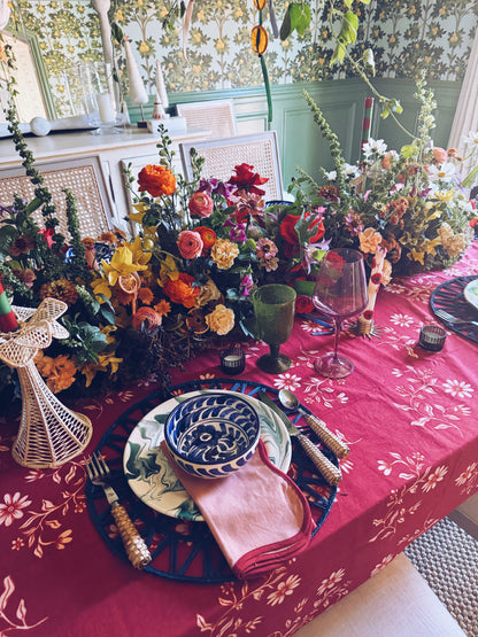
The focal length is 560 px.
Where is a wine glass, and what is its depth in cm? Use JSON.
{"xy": [339, 302], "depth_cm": 102.7}
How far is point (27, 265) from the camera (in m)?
1.001
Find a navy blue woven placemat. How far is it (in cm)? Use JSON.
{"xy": [183, 535], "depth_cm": 77.1}
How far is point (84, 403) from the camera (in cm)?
102.9
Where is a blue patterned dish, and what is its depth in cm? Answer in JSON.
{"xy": [213, 434], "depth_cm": 87.0}
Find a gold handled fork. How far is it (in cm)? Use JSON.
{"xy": [118, 513], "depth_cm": 78.0}
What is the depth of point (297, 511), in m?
0.772
